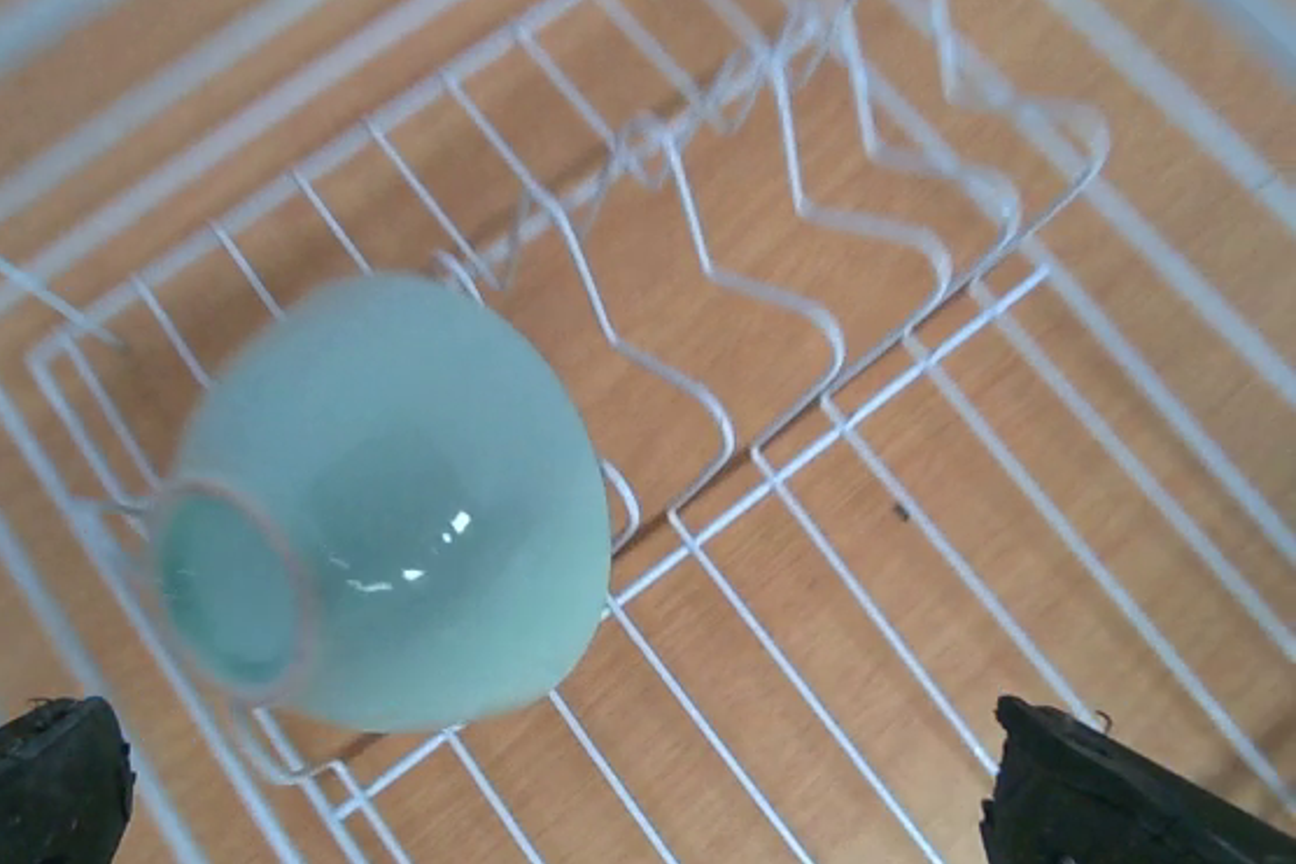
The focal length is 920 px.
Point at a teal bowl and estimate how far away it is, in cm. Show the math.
Pixel: (376, 534)
Endpoints: (217, 686), (555, 373)
Size in the image = sqrt((555 - 217)^2 + (686 - 373)^2) = 461 px
True size: about 10.1 cm
Distance from the camera = focal length * true size / size in the image = 920 * 10.1 / 461 = 20.2 cm
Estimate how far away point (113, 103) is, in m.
0.334
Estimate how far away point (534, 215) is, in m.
0.315
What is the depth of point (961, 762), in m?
0.269
